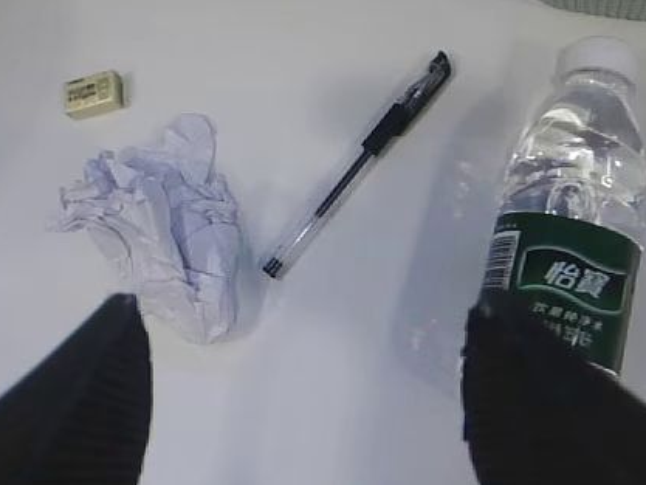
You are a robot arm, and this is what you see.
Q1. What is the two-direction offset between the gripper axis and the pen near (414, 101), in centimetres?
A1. right: 6.5 / down: 6.7

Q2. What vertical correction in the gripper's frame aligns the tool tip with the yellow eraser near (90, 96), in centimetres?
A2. down: 8.2

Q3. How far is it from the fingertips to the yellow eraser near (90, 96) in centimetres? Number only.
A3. 35.7

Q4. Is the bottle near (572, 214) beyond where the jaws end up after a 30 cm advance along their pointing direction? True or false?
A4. False.

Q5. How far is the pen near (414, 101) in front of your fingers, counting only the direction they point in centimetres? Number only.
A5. 27.5

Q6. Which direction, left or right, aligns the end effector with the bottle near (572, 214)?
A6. right

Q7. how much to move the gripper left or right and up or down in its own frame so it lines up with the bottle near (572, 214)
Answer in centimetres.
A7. right: 11.4 / down: 7.8

